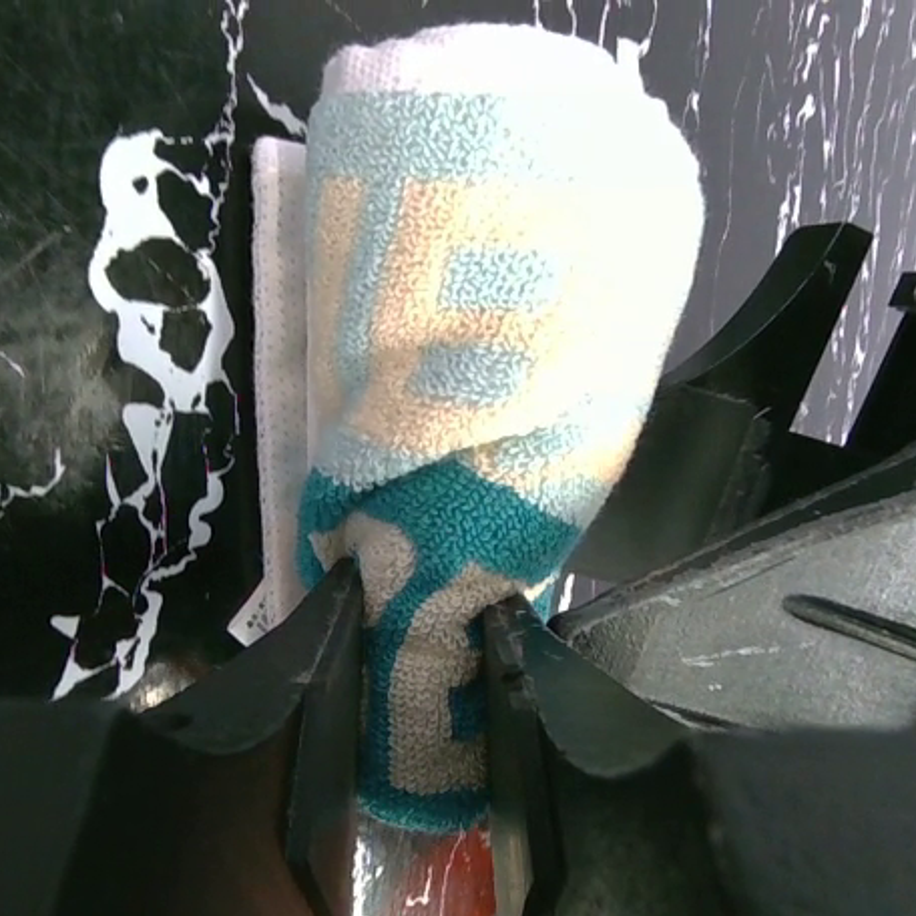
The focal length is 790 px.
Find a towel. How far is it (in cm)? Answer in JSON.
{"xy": [499, 236], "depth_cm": 10.9}
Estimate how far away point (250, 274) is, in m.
0.138
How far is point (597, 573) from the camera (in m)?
0.194
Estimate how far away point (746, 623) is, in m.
0.110
